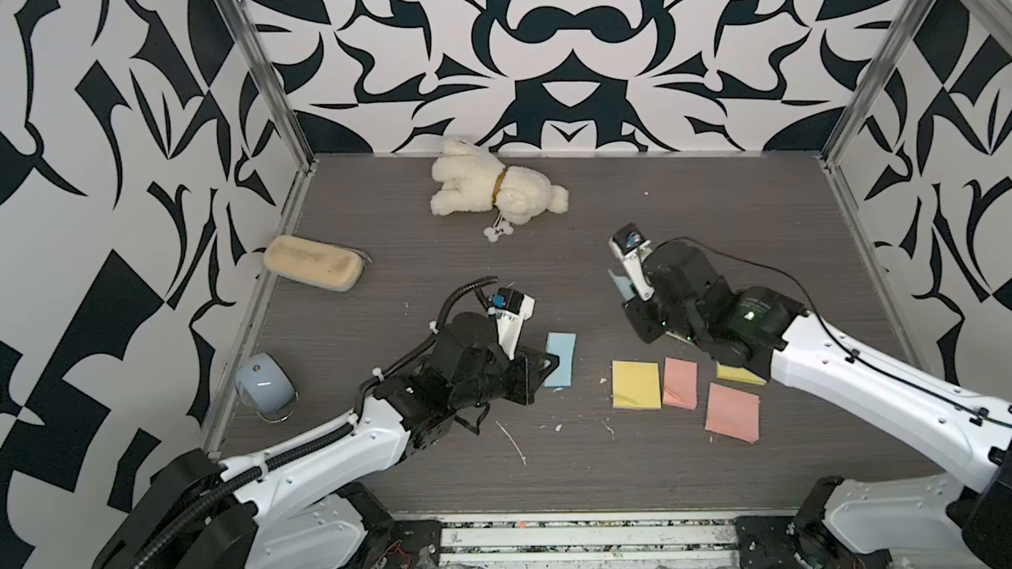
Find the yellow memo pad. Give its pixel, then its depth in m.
(633, 385), 0.903 m
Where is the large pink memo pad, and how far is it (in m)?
(729, 411), 0.866 m
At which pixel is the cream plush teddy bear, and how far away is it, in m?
(465, 174), 1.054 m
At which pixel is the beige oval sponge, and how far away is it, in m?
(303, 260), 0.997 m
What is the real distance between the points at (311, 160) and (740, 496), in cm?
105.8
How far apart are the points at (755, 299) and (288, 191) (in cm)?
102.4
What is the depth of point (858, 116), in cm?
115.7
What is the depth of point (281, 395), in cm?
82.5
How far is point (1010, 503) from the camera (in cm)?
39.7
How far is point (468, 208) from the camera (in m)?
1.086
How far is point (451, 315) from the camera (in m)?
0.641
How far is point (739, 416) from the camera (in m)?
0.864
